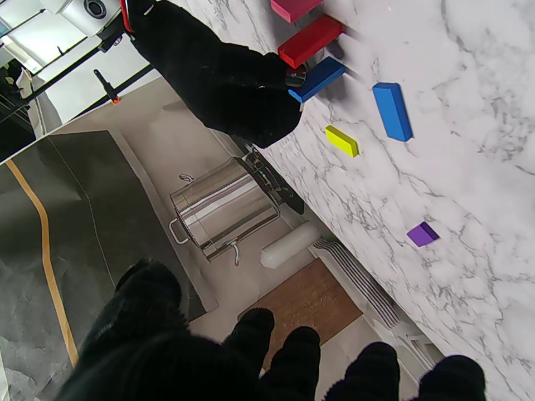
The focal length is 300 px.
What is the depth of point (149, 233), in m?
0.86
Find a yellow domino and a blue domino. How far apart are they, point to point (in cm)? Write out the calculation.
Yellow domino: at (338, 138), depth ≈ 32.2 cm
Blue domino: at (388, 91), depth ≈ 20.3 cm
Gap in the image plane ≈ 0.9 cm
Depth gap = 32.2 - 20.3 = 11.9 cm
Straight-line distance = sqrt(gap in the image plane^2 + depth gap^2) = sqrt(0.9^2 + 11.9^2) = 11.9 cm
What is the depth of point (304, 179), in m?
0.62
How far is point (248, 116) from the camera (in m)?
0.26
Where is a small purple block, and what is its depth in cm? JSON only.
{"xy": [422, 234], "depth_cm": 30.2}
